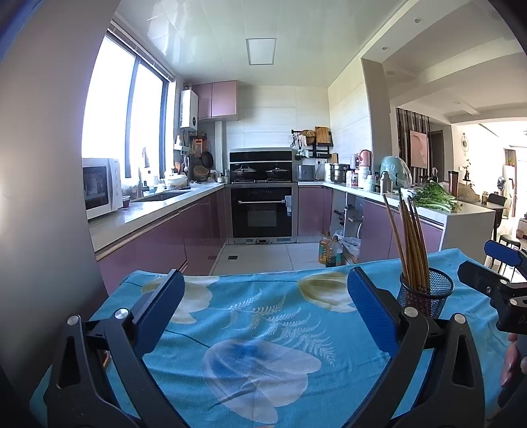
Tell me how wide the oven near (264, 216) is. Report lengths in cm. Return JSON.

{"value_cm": 84.3}

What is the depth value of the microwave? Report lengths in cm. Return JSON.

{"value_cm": 63.4}

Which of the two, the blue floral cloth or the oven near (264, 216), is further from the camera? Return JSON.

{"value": "oven"}

